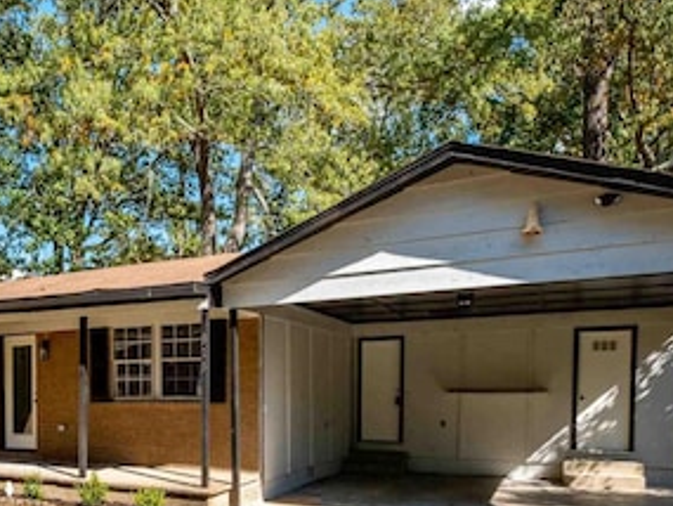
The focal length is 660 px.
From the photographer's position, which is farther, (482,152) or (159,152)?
(159,152)

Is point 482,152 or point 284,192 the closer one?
point 482,152

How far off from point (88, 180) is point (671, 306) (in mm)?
12732

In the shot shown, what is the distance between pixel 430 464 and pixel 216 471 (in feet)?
14.4

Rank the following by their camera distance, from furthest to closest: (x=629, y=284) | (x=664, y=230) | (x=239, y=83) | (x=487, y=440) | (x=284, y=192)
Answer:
(x=284, y=192) → (x=239, y=83) → (x=487, y=440) → (x=629, y=284) → (x=664, y=230)

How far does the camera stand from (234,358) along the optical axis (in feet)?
25.9

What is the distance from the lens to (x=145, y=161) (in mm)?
21766

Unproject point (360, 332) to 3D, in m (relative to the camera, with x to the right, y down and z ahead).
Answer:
(0.35, 1.46, 12.29)

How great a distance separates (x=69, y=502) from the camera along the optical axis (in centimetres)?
728

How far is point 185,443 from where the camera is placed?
920 cm

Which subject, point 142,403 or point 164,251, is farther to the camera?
point 164,251

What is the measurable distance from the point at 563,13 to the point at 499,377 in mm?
7237

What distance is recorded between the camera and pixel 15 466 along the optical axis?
343 inches

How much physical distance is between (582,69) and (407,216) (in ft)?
31.5

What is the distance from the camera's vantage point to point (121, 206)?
848 inches

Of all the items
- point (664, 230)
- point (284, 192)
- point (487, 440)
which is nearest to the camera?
point (664, 230)

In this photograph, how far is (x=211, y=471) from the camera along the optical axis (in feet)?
28.4

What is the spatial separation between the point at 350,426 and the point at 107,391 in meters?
4.56

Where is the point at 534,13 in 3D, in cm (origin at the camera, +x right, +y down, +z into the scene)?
(406, -515, 1700)

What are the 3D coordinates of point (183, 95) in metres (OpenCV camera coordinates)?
(-3.90, -3.90, 16.69)

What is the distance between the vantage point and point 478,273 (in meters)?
7.02

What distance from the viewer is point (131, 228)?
69.1ft

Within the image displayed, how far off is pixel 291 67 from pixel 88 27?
226 inches
